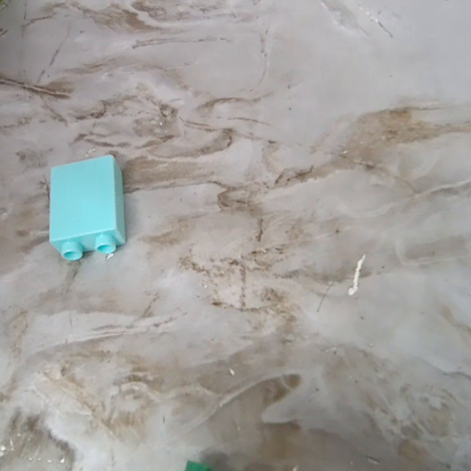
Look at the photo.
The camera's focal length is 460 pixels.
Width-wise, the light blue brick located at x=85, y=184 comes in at 0.035 meters.
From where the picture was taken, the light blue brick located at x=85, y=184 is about 0.214 meters away.
